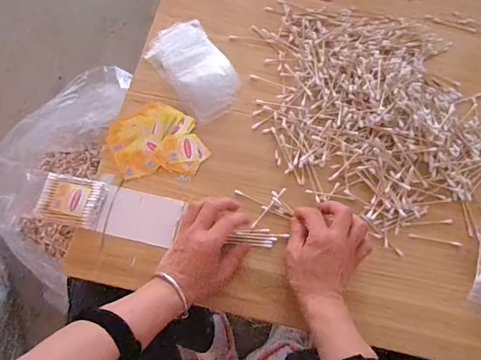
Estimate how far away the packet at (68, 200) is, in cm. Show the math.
Opposite edges: (35, 195), (100, 210)
Real size ≈ 8.0 cm
Size in pixels = √((100 − 35)² + (210 − 195)²) = 67 px
Focal length ≈ 380 px
Depth = focal length × real size / size in pixels = 380 × 8.0 / 67 = 45.4 cm
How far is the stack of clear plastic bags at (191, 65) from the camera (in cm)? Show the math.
Opposite edges: (162, 29), (228, 109)
Real size ≈ 14.4 cm
Size in pixels = √((228 − 162)² + (109 − 29)²) = 104 px
Depth = focal length × real size / size in pixels = 380 × 14.4 / 104 = 52.6 cm
